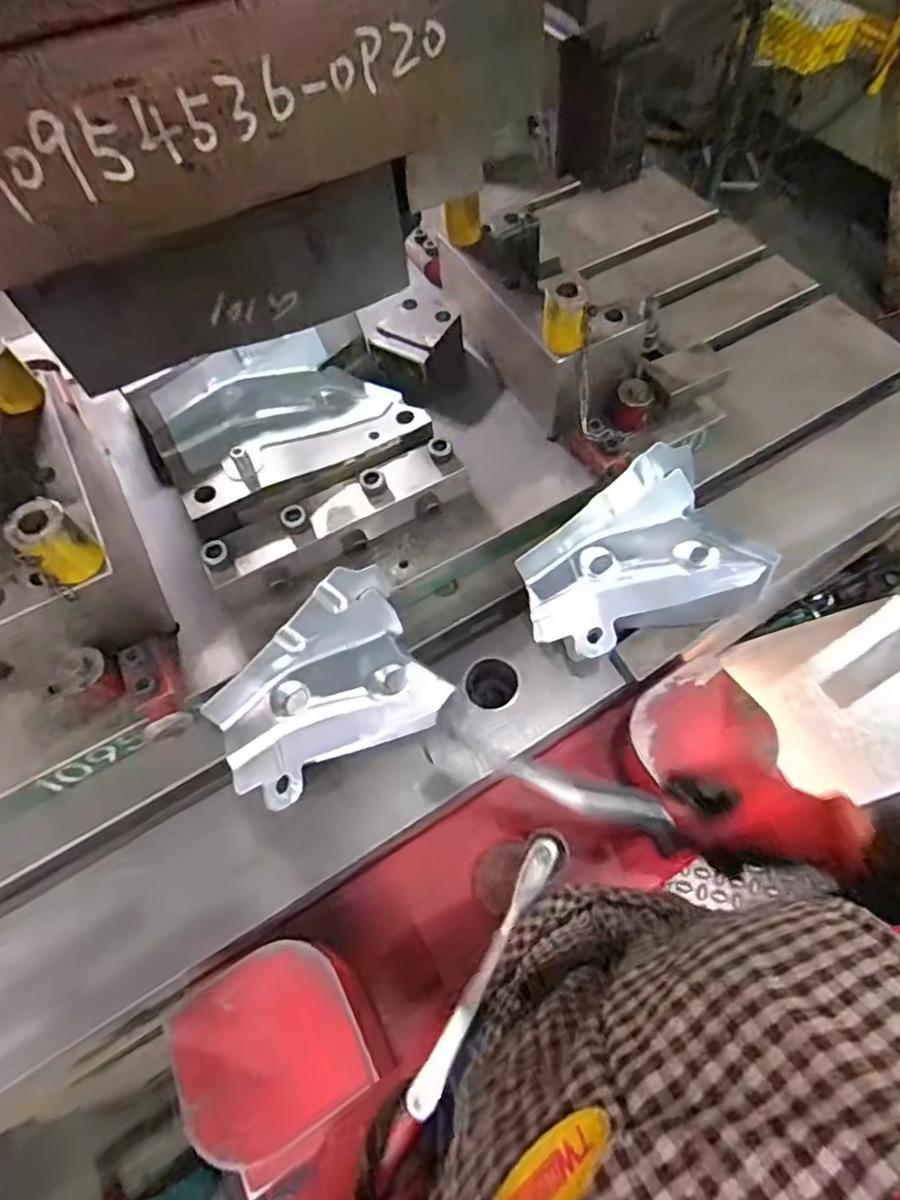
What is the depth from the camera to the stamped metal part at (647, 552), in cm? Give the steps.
Opposite edges: (535, 641), (698, 508)
Real size parallel to the image plane ≈ 19.6 cm
Size in the image = sqrt((698 - 535)^2 + (641 - 508)^2) = 210 px
Focal length ≈ 630 px
Depth = focal length * real size / size in the image = 630 * 19.6 / 210 = 58.8 cm
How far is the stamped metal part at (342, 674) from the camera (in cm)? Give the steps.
Opposite edges: (236, 793), (429, 669)
Real size parallel to the image plane ≈ 20.4 cm
Size in the image = sqrt((429 - 236)^2 + (793 - 669)^2) = 229 px
Depth = focal length * real size / size in the image = 630 * 20.4 / 229 = 56.1 cm
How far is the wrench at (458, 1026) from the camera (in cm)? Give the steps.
Opposite edges: (556, 836), (413, 1119)
Real size parallel to the image plane ≈ 20.2 cm
Size in the image = sqrt((556 - 413)^2 + (1119 - 836)^2) = 317 px
Depth = focal length * real size / size in the image = 630 * 20.2 / 317 = 40.1 cm
